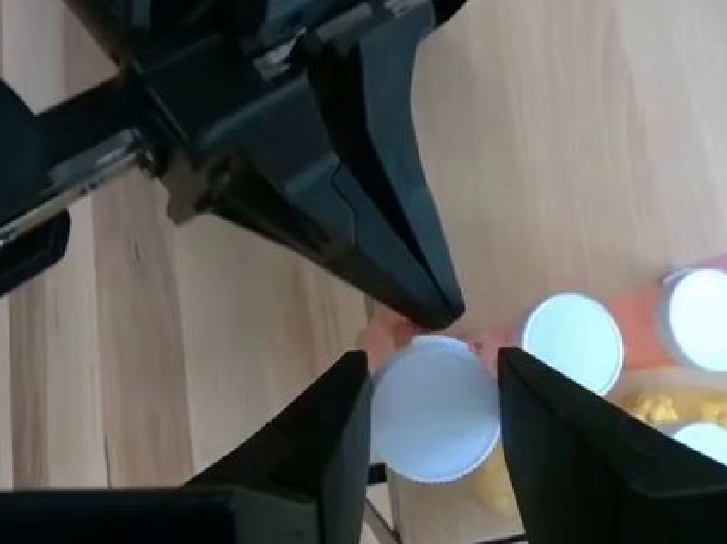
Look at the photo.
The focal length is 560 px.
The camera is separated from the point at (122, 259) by 317mm.
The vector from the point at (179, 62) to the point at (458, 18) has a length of 144mm.
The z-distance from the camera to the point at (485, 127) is 206mm.
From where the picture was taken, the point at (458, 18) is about 214mm away.
